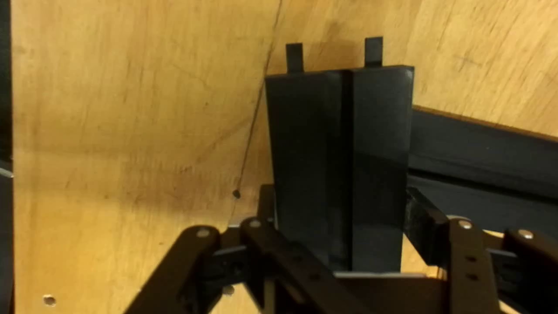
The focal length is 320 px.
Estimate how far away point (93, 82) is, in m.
0.189
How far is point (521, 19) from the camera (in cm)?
18.1
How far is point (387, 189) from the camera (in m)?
0.155
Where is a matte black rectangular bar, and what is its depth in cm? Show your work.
Position in the image: (382, 84)
Endpoints: (353, 168), (407, 168)
Size in pixels = 407 − 353 = 54 px
Actual size ≈ 2.5 cm
Distance from the camera = focal length × actual size / size in pixels = 320 × 2.5 / 54 = 14.8 cm
